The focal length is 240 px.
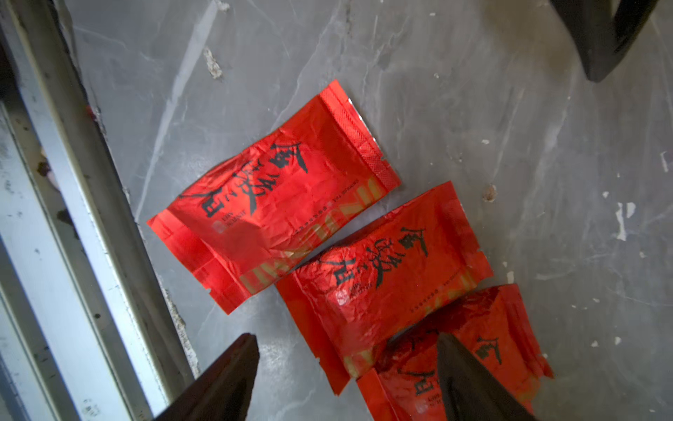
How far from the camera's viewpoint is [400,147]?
13.5 cm

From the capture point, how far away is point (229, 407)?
81 millimetres

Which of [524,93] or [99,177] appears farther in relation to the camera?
[524,93]

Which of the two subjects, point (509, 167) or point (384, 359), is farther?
point (509, 167)

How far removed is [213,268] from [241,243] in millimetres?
20

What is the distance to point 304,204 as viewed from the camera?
0.353ft

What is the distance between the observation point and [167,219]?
0.108 metres

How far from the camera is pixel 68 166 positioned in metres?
0.116

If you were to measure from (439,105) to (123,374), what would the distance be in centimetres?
21.6

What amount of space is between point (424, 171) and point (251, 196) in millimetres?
95

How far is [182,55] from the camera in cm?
12.2

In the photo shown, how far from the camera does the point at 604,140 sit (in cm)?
15.0

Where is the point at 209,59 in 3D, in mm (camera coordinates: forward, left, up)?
(123, 70, 74)

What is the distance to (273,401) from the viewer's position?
0.131 metres

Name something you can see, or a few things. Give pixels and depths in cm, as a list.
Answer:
- frame rail (72,218): 11.6 cm

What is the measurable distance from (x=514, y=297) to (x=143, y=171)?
0.674ft

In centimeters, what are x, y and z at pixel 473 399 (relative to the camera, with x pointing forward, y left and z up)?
(7.0, -3.8, -5.2)

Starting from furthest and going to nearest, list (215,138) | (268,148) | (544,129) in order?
(544,129) > (215,138) > (268,148)
